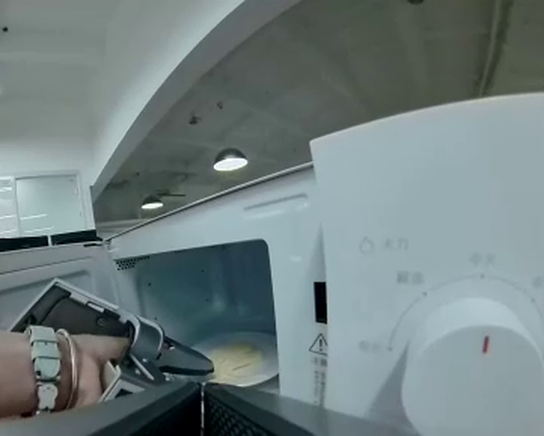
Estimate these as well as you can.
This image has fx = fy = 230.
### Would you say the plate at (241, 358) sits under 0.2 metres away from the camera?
No

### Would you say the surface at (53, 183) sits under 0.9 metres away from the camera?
No

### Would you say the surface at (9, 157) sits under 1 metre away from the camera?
No

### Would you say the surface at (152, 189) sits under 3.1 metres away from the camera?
No

